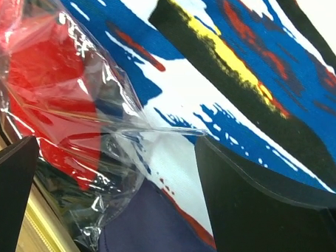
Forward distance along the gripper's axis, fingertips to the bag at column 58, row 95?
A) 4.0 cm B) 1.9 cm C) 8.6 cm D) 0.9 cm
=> A
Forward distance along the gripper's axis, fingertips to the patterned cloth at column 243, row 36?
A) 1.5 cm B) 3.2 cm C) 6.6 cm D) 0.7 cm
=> C
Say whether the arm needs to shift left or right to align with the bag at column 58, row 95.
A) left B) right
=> A
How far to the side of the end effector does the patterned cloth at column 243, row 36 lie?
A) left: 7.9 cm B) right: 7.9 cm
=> B
